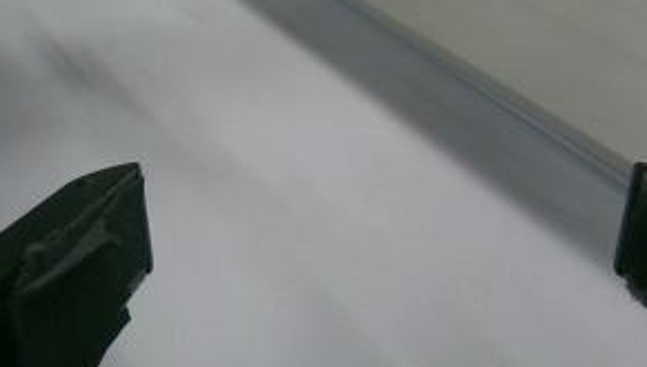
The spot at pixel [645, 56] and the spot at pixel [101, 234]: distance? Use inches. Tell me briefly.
The distance from the spot at pixel [645, 56] to the spot at pixel [101, 234] is 10.8 in.
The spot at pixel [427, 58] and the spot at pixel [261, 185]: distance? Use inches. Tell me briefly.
The distance from the spot at pixel [427, 58] to the spot at pixel [261, 185] is 4.8 in.
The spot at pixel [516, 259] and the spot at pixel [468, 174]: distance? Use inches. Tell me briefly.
The distance from the spot at pixel [516, 259] to the spot at pixel [468, 174] is 1.8 in.
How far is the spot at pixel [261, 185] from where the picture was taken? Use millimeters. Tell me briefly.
The distance from the camera to the spot at pixel [261, 185] is 232 mm.
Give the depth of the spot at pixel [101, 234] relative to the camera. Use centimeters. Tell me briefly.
The spot at pixel [101, 234] has a depth from the camera of 6.7 cm.
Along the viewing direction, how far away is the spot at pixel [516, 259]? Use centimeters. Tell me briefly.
Seen from the camera, the spot at pixel [516, 259] lies at a depth of 20.2 cm.
